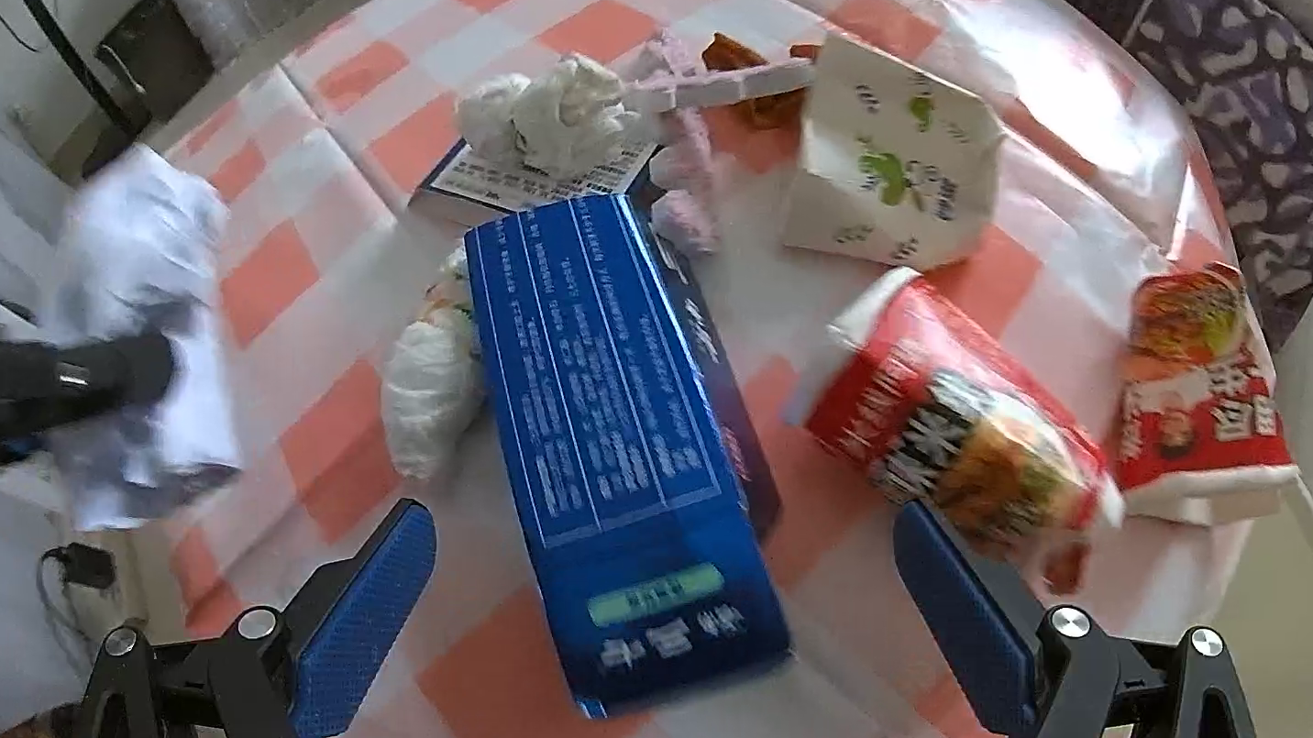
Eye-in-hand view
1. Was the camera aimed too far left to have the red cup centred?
yes
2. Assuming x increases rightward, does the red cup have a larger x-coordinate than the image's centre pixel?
yes
